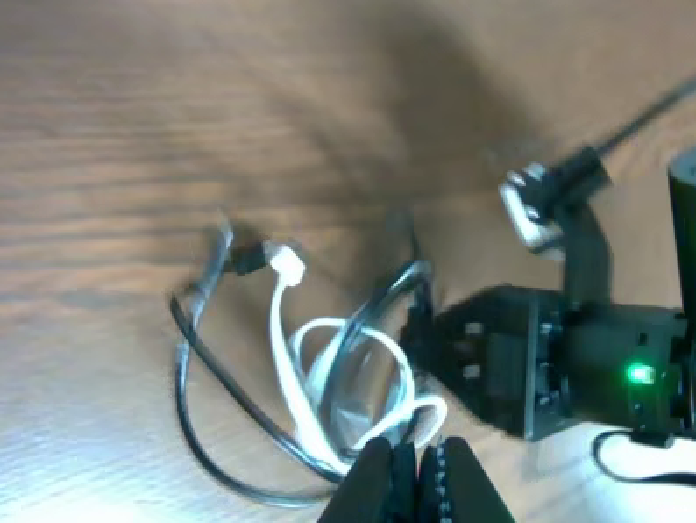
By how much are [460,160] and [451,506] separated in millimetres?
398

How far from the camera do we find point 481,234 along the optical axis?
0.447 m

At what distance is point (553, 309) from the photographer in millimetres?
246

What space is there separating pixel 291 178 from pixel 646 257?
1.291 feet

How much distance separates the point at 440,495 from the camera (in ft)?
0.239

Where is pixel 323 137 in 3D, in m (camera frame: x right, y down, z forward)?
(-0.015, -0.082, 0.384)

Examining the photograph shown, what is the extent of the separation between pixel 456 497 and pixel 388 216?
341mm

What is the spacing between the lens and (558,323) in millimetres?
246

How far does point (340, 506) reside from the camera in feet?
0.227

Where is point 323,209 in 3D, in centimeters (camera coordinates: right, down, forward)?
(-1.5, -3.4, 37.9)

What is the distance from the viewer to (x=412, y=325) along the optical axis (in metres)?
0.312

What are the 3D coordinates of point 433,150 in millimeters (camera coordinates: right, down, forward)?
(66, -85, 430)

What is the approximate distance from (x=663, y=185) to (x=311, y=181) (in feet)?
1.399

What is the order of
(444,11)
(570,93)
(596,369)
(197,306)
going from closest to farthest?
(596,369), (197,306), (444,11), (570,93)

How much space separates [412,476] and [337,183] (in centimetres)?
31.6

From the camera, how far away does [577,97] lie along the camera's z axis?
0.526 m

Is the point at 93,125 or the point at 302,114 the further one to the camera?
the point at 302,114

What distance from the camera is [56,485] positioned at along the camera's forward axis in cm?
29.2

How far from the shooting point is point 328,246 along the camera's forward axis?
37.9 cm

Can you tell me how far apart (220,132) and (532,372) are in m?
0.228

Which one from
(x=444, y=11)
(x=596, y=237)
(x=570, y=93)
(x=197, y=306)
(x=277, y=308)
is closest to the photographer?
(x=596, y=237)

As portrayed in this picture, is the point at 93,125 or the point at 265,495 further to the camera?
the point at 265,495

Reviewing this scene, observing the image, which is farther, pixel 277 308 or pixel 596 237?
pixel 277 308
